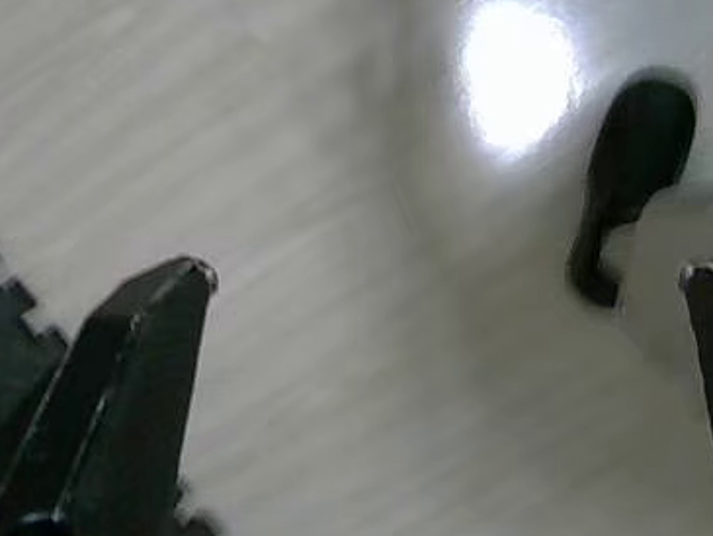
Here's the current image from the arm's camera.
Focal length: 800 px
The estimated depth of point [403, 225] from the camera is 647 millimeters.
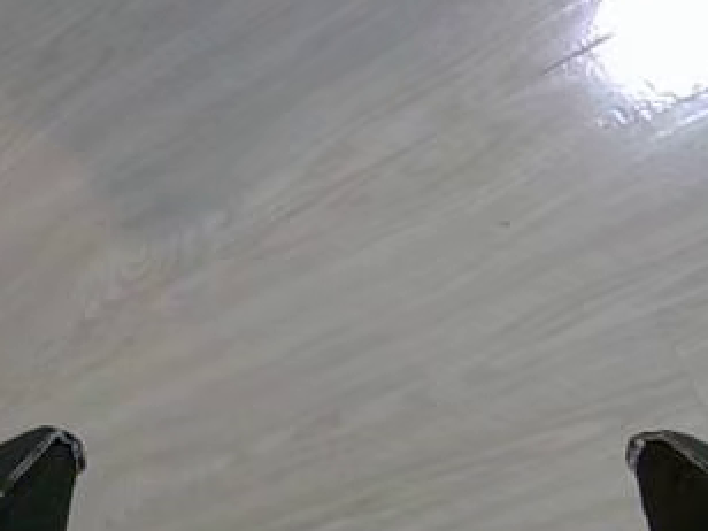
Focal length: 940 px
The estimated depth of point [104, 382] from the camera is 741 millimeters.
